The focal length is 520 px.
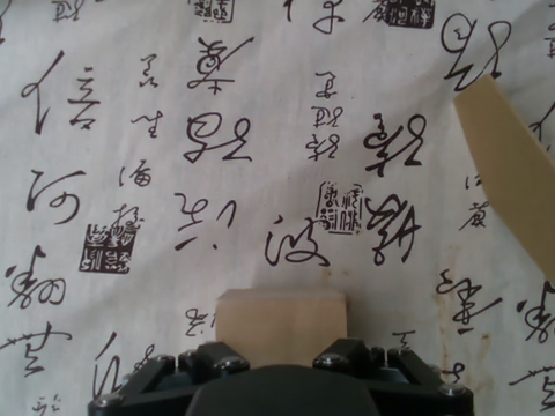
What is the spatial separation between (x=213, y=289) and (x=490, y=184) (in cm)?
17.3

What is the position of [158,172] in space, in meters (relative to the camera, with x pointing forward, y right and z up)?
(0.313, -0.070, 0.021)

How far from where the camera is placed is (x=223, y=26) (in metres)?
0.317

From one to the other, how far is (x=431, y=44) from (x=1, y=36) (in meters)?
0.259

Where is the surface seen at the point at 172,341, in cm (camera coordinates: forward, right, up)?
(30.9, -6.1, -7.8)

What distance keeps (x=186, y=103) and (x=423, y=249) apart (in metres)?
0.167

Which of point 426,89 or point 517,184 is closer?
point 517,184

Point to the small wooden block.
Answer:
(281, 314)

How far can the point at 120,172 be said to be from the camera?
0.313m

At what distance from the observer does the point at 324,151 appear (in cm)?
31.2

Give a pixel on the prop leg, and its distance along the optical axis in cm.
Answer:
(547, 225), 25.6 cm

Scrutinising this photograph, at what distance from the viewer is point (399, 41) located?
0.316 metres

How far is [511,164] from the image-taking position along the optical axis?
0.271 m

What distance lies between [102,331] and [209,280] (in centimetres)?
6.8

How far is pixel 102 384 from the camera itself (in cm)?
30.8

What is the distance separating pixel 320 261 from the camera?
311mm

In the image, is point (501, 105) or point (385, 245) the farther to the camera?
point (385, 245)

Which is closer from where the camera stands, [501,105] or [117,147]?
[501,105]

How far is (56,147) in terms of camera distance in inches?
12.37
